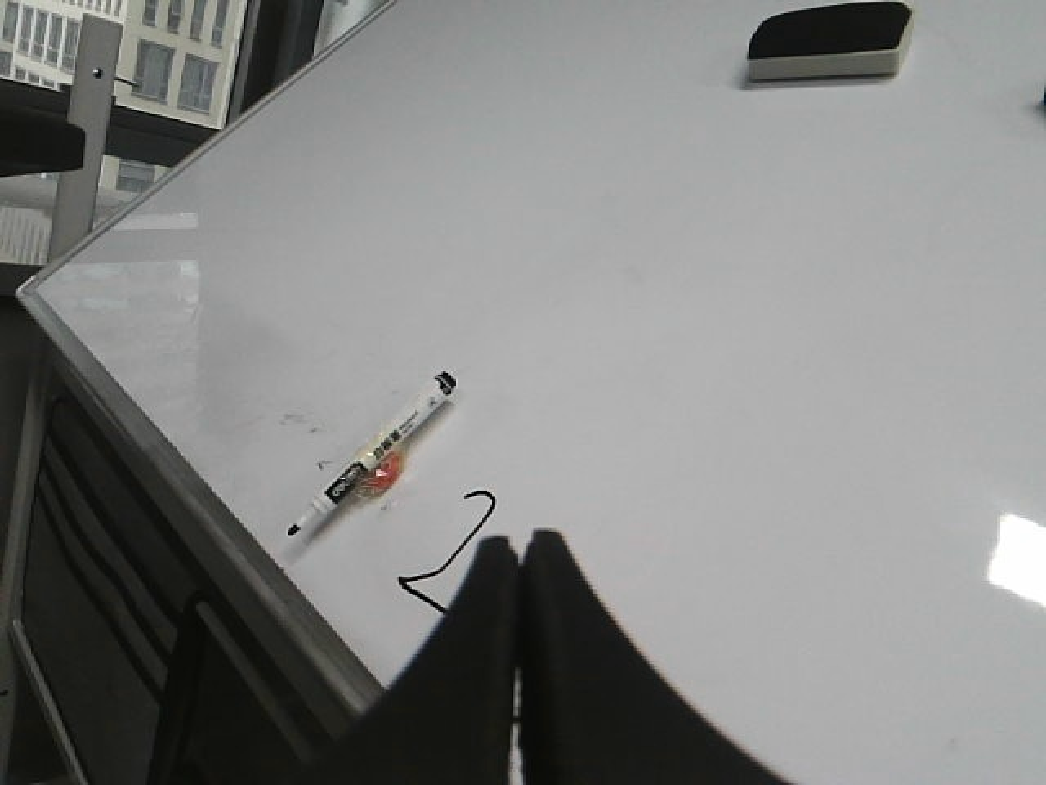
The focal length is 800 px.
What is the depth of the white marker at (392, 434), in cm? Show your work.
Real size ≈ 13.6 cm
Opposite edges: (290, 535), (451, 377)
Size in pixels = √((451 - 290)² + (535 - 377)²) = 226 px
Distance = focal length · real size / size in pixels = 800 · 13.6 / 226 = 48.1 cm
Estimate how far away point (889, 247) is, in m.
0.475
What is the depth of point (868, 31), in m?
0.568
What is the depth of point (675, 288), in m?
0.518
